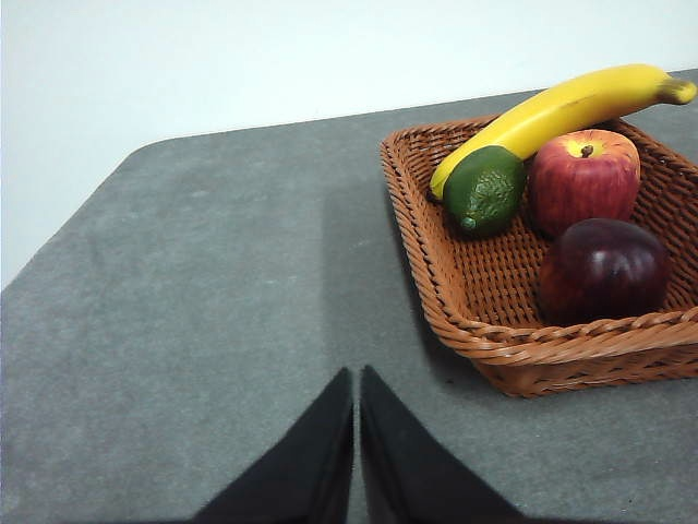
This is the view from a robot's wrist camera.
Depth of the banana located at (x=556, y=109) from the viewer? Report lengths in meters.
0.386 m

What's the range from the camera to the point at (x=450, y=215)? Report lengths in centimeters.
35.8 cm

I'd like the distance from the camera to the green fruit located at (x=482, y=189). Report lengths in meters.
0.342 m

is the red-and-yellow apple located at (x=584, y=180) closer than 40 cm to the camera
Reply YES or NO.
YES

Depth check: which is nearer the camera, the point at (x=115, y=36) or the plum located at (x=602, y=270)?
the plum located at (x=602, y=270)

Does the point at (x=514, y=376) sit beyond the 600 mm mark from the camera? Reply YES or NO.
NO

